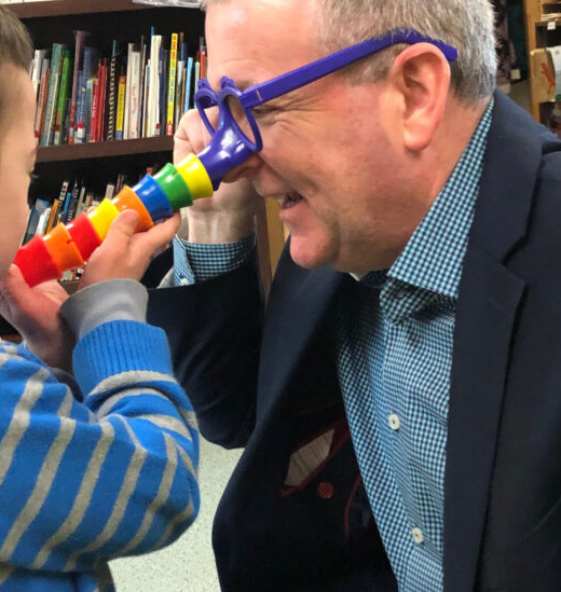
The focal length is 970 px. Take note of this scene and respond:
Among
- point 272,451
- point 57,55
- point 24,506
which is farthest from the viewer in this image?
point 57,55

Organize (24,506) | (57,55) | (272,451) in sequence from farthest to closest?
1. (57,55)
2. (272,451)
3. (24,506)

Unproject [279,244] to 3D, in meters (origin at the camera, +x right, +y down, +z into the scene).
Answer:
(0.00, -0.18, 3.36)

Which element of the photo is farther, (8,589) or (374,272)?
(374,272)

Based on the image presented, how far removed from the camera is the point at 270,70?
3.36ft

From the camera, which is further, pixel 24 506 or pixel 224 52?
pixel 224 52

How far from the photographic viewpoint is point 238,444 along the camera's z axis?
1.55 meters

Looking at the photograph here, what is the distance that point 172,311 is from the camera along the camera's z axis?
54.1 inches

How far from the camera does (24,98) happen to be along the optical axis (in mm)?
874

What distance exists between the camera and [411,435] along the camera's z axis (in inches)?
40.3

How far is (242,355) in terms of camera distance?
4.64 feet

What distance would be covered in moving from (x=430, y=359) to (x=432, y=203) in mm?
168

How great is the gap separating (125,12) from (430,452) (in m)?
2.51

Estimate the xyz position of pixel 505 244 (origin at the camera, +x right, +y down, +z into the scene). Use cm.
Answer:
(21, -5, 91)

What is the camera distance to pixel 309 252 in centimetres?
108

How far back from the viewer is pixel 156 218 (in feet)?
3.58

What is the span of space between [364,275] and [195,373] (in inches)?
14.2

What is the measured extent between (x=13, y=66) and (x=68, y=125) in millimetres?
2247

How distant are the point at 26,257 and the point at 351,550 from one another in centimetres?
60

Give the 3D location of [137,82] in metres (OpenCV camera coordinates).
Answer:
(-0.43, -0.64, 3.03)

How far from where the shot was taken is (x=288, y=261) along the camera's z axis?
133 centimetres

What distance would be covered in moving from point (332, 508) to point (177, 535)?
0.44 m

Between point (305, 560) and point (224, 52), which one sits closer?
point (224, 52)
